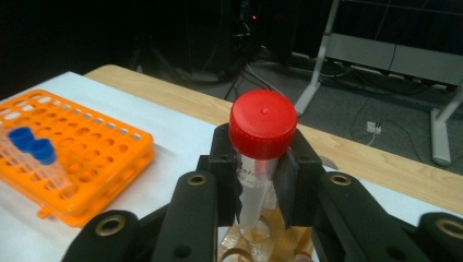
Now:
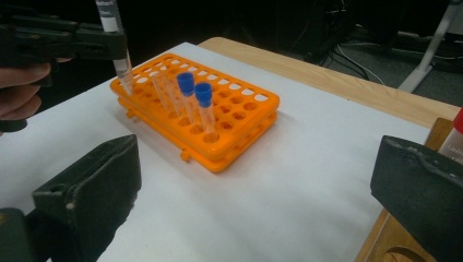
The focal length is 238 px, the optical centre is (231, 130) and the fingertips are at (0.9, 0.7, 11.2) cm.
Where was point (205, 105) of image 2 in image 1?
[46, 163]
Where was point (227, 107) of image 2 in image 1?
[97, 151]
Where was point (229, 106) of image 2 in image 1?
[99, 149]
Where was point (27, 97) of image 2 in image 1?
out of view
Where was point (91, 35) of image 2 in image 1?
out of view
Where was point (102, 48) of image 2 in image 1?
out of view
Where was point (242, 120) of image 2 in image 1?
[110, 165]
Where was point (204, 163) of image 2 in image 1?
[66, 219]
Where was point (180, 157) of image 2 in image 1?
[38, 216]
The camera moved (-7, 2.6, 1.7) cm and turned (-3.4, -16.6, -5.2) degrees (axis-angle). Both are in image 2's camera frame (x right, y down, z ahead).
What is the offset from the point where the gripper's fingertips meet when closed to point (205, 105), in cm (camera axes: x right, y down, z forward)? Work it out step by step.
Same point in image 1: (46, 163)
Lens distortion: small
Without the rotation = (46, 163) rotated by (3.4, 16.6, 5.2) degrees = (138, 133)
Parallax in x = 138 - 205 = -67 px
Pixels from centre = 138 - 231 = -93 px
Depth = (focal length × move right - pixels from centre × move ahead) / parallax = (238 × (-7) - (-93) × 1.7) / (-67) = (-1666 - (-158.1)) / (-67) = -1507.9 / (-67) = 22.5 cm
Right of the camera = (x - centre x) × depth / focal length = (205 - 231) × 22.5 / 238 = -2.5 cm
Down from the camera = (y - centre y) × depth / focal length = (105 - 130) × 22.5 / 238 = -2.4 cm
Offset = (right, down, depth) - fingertips = (-2.5, -2.4, 22.5) - (0.9, 0.7, 11.2) = (-3.4, -3.1, 11.3) cm
Between the fingers? no
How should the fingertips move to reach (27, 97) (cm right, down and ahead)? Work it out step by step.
Same point in image 1: out of view, so can't triangulate
Depth by eye ≈ 21.9 cm
Right of the camera = (x - centre x) × depth / focal length = (27 - 231) × 21.9 / 238 = -18.8 cm
Down from the camera = (y - centre y) × depth / focal length = (97 - 130) × 21.9 / 238 = -3.0 cm
Offset = (right, down, depth) - fingertips = (-18.8, -3.0, 21.9) - (0.9, 0.7, 11.2) = (-19.7, -3.7, 10.7) cm
Between the fingers? no
